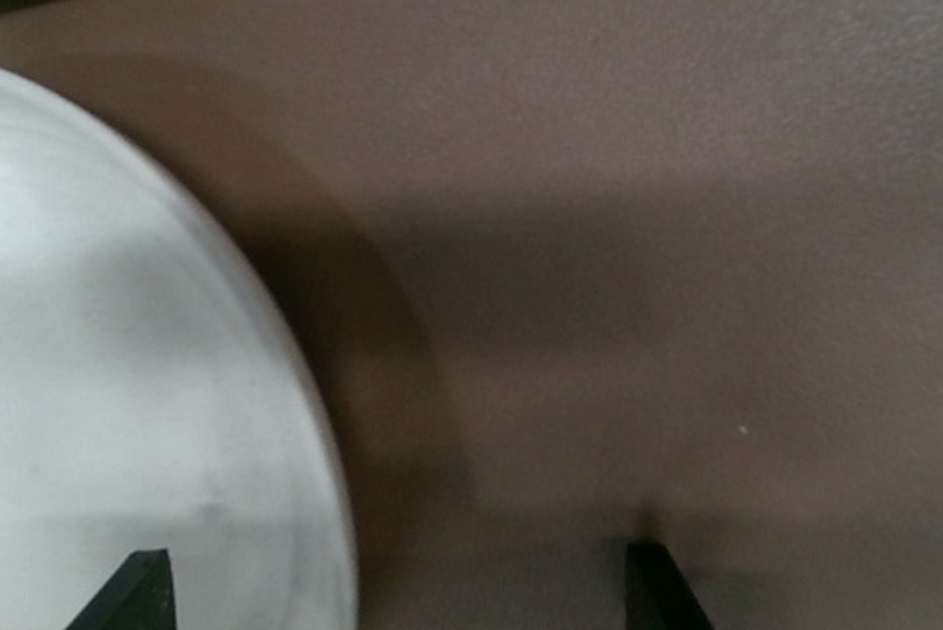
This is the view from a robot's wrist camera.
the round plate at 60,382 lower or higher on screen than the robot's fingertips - Higher.
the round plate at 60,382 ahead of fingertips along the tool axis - 2 centimetres.
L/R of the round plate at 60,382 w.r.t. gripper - Left.
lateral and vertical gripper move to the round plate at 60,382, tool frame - 8 centimetres left, 3 centimetres up.
